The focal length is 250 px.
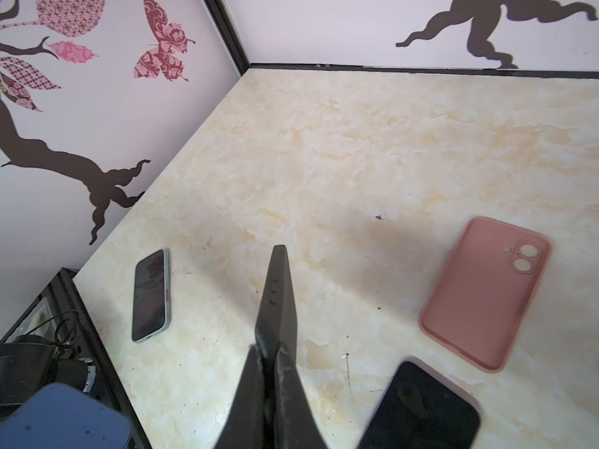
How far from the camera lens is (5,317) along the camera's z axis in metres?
0.508

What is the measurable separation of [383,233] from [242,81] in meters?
0.588

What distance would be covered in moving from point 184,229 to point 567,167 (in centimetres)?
57.5

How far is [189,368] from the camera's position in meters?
0.354

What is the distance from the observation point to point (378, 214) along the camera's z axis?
15.00 inches

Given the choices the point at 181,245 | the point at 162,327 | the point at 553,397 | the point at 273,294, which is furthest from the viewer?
the point at 181,245

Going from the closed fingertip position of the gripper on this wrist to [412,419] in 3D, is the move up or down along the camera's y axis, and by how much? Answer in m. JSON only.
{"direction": "down", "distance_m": 0.127}

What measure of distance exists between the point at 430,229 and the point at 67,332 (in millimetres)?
662

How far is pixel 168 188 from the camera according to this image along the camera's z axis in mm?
571

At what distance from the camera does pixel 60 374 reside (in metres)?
0.336

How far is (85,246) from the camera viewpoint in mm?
589

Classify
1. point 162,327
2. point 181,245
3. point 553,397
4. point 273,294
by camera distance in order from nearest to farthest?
1. point 273,294
2. point 553,397
3. point 162,327
4. point 181,245

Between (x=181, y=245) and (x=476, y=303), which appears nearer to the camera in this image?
(x=476, y=303)

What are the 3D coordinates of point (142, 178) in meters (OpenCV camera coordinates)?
(-0.437, -0.121, 0.646)

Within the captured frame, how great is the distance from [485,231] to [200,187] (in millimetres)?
492

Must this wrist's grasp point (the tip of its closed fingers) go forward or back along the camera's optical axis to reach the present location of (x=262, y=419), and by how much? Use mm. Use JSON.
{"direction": "back", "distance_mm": 30}

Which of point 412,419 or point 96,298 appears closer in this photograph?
point 412,419

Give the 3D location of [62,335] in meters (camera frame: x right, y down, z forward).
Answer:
(-0.470, 0.208, 0.453)

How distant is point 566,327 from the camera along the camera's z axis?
0.895 feet

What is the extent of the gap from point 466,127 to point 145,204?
65.3cm

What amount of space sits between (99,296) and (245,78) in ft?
2.078

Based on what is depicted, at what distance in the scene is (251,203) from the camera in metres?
0.465

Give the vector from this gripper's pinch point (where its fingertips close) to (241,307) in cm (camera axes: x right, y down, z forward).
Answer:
(-7.7, 7.0, 28.0)

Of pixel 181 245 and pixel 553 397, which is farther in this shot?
pixel 181 245

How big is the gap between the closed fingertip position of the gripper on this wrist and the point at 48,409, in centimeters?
17.5

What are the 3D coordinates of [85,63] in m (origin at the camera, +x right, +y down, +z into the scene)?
(-0.457, -0.323, 0.471)

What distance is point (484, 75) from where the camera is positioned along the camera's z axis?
44.1 cm
